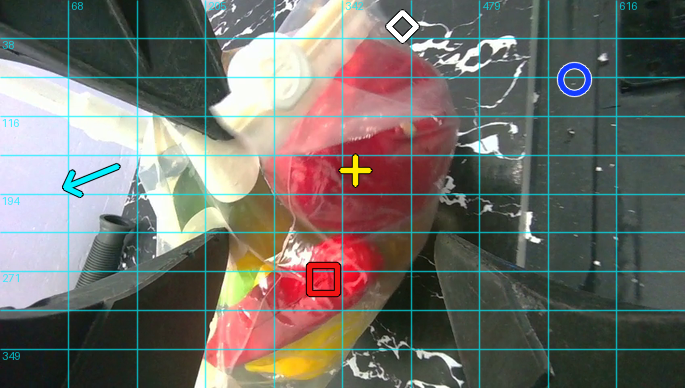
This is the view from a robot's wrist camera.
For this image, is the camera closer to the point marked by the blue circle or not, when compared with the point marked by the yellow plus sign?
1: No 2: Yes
1: No
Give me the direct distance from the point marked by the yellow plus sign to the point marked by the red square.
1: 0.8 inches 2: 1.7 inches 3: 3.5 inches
2: 1.7 inches
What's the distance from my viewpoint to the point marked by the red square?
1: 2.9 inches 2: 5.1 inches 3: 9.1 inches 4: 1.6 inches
2: 5.1 inches
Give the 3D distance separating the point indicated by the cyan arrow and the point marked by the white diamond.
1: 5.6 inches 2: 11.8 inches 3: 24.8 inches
3: 24.8 inches
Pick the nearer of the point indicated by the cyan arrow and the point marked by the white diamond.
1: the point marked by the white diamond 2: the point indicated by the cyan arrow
1: the point marked by the white diamond
